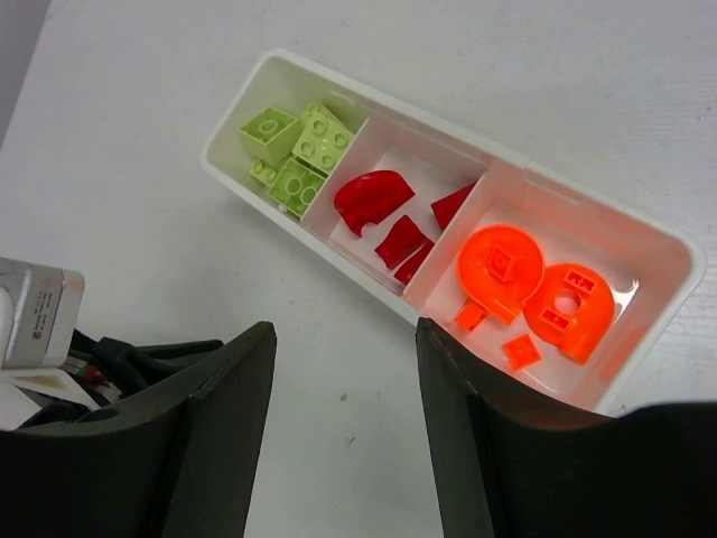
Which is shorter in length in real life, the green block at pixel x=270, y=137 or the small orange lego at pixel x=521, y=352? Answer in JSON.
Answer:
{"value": "small orange lego"}
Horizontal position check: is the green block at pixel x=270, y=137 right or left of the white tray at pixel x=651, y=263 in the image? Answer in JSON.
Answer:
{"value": "left"}
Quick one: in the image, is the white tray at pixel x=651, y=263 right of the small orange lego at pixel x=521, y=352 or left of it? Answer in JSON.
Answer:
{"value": "right"}
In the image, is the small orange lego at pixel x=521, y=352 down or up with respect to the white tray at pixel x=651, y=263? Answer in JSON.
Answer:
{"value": "down"}
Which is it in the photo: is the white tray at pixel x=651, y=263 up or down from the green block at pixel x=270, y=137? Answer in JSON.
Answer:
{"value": "down"}
